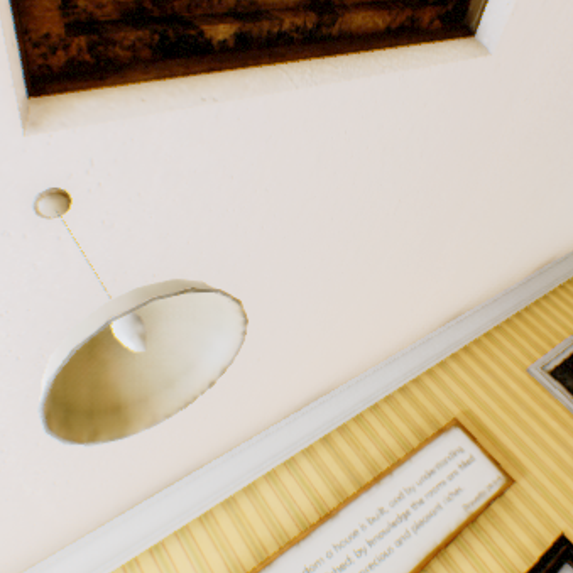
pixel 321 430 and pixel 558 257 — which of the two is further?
pixel 558 257

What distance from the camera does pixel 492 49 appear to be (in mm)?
2367

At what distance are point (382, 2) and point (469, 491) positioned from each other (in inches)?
125

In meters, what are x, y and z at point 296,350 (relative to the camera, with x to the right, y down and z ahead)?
(0.07, 0.38, 3.29)

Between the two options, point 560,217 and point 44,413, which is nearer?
point 44,413

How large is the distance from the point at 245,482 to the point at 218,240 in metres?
2.08

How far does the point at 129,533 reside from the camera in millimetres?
3332

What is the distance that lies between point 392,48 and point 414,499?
2.87 m

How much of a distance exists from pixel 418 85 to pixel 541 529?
10.5 ft

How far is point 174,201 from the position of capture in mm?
1882

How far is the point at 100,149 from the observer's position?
1.57 metres

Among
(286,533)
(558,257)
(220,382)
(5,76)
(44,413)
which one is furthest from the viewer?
(558,257)

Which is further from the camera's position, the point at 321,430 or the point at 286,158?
the point at 321,430

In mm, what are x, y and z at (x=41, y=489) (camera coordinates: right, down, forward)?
(-1119, 925, 2656)

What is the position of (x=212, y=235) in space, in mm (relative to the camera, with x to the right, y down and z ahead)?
(-281, -204, 2117)

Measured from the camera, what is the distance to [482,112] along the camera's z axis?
2675mm

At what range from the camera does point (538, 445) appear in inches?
165

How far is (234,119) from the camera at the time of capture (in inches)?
69.9

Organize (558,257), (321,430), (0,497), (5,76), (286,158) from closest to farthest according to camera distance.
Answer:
(5,76) → (286,158) → (0,497) → (321,430) → (558,257)

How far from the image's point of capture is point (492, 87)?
2566 millimetres

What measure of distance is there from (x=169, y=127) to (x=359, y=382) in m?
2.98

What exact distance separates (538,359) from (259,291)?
326 centimetres

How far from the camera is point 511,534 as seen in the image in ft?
12.1
